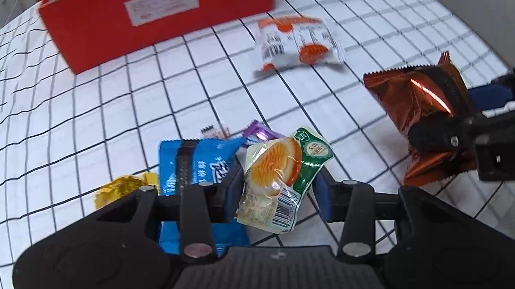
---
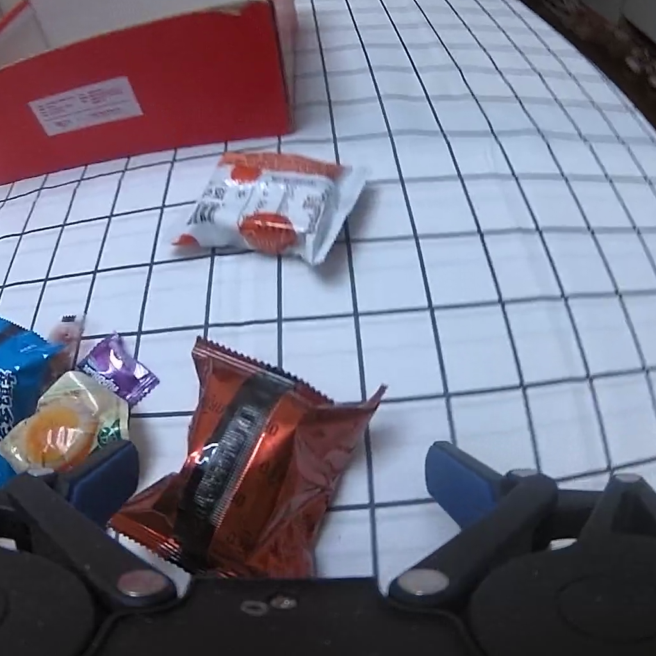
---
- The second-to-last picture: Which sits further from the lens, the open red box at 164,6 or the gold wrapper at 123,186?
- Checking the gold wrapper at 123,186 against the open red box at 164,6, the farther from the camera turns out to be the open red box.
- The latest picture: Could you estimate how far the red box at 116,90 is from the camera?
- The camera is separated from the red box at 116,90 by 27.2 centimetres.
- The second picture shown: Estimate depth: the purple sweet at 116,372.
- Looking through the camera, the purple sweet at 116,372 is about 23.6 centimetres away.
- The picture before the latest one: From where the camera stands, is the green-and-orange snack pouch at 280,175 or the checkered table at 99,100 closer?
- For the green-and-orange snack pouch at 280,175 versus the checkered table at 99,100, closer to the camera is the green-and-orange snack pouch.
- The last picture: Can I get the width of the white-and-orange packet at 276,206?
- A grasp on the white-and-orange packet at 276,206 requires a jaw opening of about 8.2 centimetres.
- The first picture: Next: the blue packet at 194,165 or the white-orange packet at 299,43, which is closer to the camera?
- Comparing how far the blue packet at 194,165 and the white-orange packet at 299,43 are from the camera, the nearer is the blue packet.
